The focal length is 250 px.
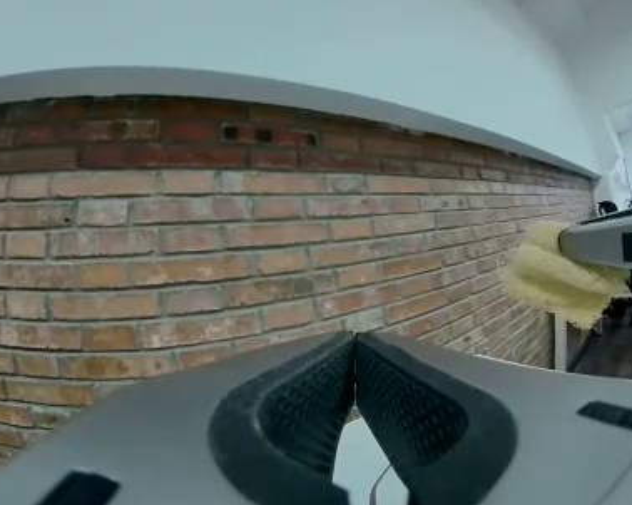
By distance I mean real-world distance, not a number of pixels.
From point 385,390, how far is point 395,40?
31.09 inches

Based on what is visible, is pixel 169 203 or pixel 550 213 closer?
pixel 169 203

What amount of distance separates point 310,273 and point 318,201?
0.548 ft

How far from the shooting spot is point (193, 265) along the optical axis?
1.583ft

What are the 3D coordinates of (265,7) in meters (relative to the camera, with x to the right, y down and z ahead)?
(-0.130, -0.516, 0.392)

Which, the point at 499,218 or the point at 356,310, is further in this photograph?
the point at 499,218

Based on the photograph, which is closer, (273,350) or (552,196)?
(273,350)

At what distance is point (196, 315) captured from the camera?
482 mm

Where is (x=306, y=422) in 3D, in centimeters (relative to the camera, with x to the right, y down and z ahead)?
(-0.5, 6.2, 8.6)

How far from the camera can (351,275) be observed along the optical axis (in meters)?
0.604

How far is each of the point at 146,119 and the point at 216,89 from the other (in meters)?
0.171

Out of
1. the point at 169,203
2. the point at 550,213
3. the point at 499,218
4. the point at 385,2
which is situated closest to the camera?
the point at 169,203

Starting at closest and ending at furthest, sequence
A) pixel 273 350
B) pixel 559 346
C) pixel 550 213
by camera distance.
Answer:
pixel 273 350 → pixel 559 346 → pixel 550 213

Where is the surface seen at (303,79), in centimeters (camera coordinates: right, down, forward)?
(-3.3, -33.6, 42.5)

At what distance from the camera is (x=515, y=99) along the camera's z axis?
0.788 m

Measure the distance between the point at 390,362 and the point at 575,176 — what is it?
2649 mm

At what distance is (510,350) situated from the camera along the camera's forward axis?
2.793 ft

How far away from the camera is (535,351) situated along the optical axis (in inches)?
37.22

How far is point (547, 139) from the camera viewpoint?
901mm

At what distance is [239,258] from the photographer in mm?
516

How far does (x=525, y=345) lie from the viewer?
2.969 ft

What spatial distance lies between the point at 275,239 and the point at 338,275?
16.8 centimetres

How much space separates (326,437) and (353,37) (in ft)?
2.321
